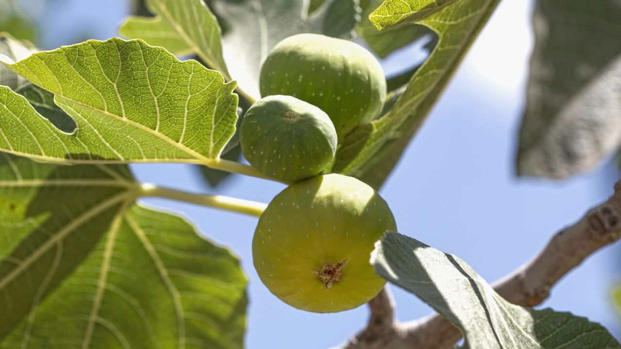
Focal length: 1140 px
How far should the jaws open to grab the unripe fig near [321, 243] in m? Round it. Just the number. 0.04
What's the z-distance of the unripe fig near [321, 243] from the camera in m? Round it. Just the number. 0.32
